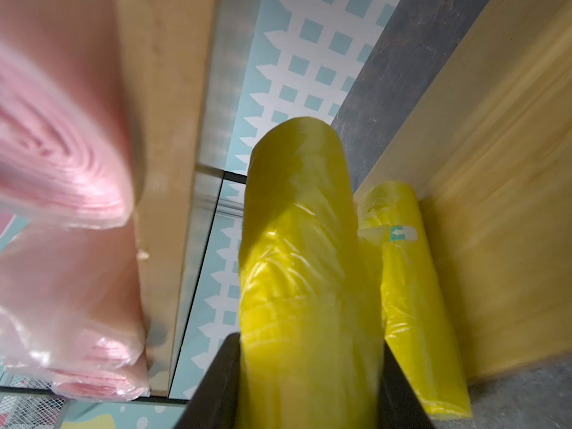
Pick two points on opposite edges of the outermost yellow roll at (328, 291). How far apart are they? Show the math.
Physical span ≈ 4.0 cm
Edge pixels: (242, 288), (379, 293)
Span in the image = √((379 - 242)² + (293 - 288)²) = 137 px
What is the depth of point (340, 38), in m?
0.463
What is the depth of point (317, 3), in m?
0.427
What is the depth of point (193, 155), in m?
0.054
